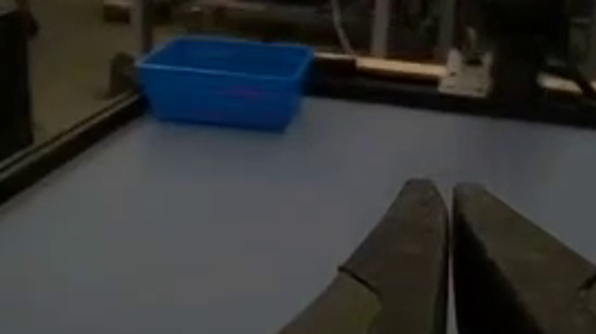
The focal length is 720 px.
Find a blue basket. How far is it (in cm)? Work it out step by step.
Location: (216, 80)
Opposite edges: (138, 75), (300, 89)
Size in pixels = √((300 − 138)² + (89 − 75)²) = 163 px
Real size ≈ 14.8 cm
Depth = focal length × real size ÷ size in pixels = 720 × 14.8 ÷ 163 = 65.4 cm
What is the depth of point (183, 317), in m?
0.391
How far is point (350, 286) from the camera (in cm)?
7.2
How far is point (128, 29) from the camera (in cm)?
417.6
